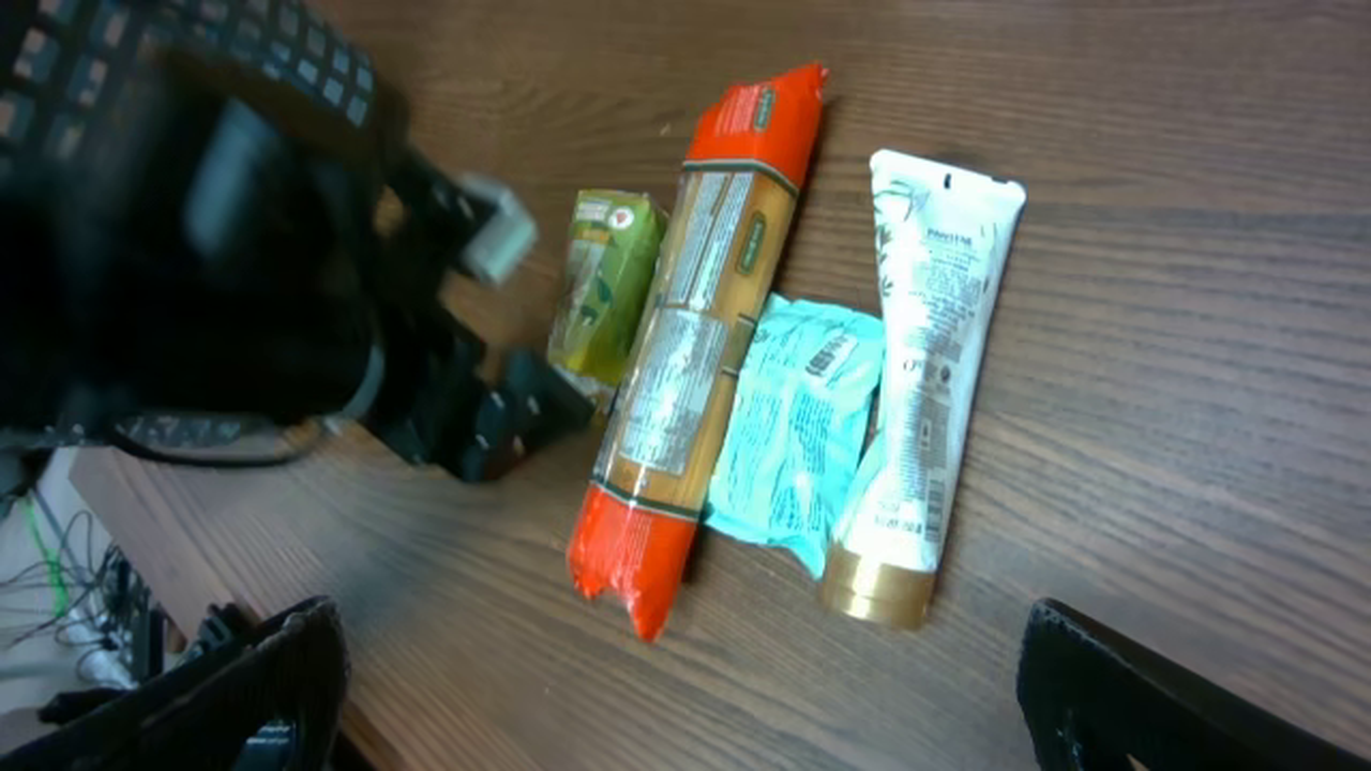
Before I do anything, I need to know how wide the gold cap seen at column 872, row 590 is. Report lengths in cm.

My estimate is 2.5 cm.

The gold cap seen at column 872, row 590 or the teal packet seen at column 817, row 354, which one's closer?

Looks like the gold cap.

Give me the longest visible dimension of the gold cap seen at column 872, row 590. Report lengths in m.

My estimate is 0.042 m.

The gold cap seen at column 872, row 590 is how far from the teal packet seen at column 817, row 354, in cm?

My estimate is 11.2 cm.

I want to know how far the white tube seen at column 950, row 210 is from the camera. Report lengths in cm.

It's roughly 32.1 cm from the lens.

